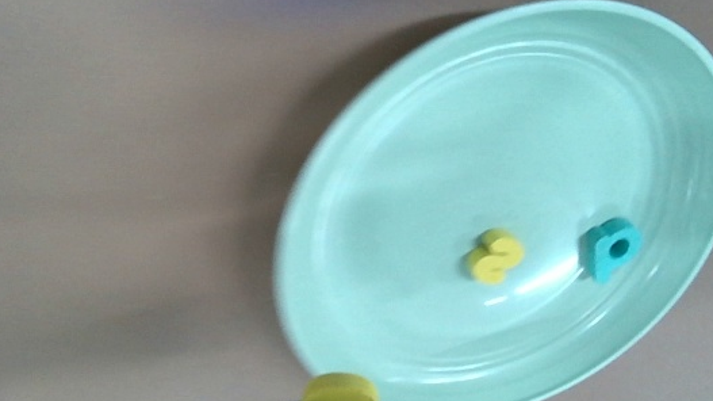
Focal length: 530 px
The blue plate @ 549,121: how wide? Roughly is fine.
19 cm
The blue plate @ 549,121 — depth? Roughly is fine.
21 cm
